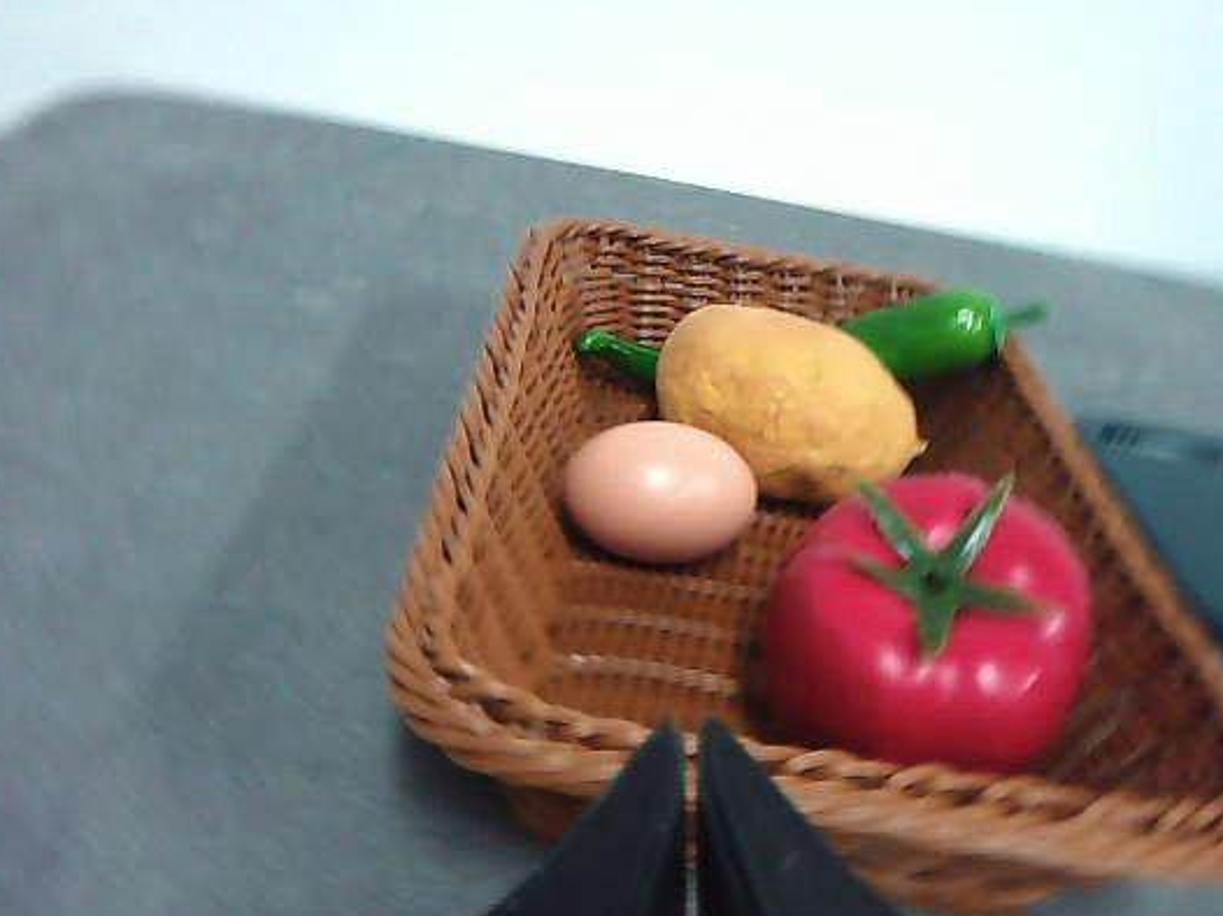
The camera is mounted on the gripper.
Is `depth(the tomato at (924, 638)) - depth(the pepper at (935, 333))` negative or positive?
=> Negative.
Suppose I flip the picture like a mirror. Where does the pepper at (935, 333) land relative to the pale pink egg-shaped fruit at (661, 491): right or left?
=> Left.
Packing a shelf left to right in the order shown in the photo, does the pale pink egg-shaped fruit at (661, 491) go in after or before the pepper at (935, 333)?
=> Before.
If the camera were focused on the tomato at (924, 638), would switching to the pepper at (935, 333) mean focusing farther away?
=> Yes.
